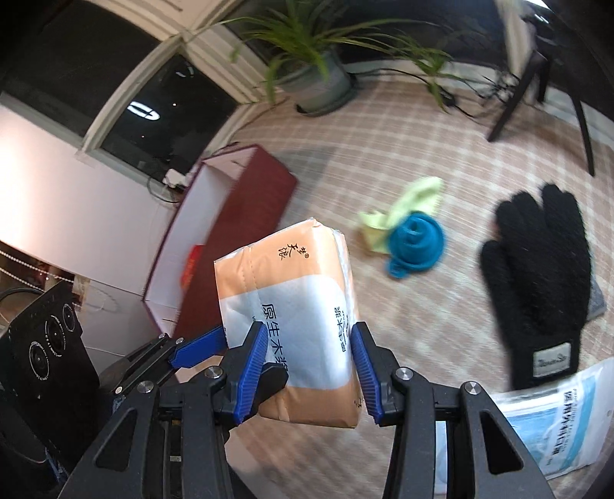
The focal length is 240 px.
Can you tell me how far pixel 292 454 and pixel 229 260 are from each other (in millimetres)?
255

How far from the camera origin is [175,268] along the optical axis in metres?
0.418

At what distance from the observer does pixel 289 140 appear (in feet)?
1.405

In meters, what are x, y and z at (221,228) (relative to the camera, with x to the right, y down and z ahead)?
(-0.110, -0.048, 0.284)

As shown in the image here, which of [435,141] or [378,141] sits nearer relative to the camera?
[435,141]

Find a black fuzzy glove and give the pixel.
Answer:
(537, 276)

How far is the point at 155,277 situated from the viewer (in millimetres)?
385

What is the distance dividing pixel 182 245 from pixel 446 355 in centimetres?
45.9

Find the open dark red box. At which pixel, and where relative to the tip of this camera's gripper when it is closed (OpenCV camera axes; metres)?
[246,215], offset (-0.084, -0.105, 0.179)

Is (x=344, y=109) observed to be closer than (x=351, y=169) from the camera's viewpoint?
No

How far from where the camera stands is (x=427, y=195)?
0.772 feet

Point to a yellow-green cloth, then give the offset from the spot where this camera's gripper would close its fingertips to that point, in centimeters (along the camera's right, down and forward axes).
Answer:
(406,207), offset (10.3, -9.9, 10.1)

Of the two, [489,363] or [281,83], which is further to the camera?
[281,83]

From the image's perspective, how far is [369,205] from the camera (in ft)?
0.930

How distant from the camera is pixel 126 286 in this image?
55.2cm

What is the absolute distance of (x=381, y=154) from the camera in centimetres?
29.6

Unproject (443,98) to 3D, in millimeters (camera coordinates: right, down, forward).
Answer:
(212, -261, 253)

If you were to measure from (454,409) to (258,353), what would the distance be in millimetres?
84

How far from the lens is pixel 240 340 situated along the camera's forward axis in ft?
0.431

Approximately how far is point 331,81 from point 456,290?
396 mm
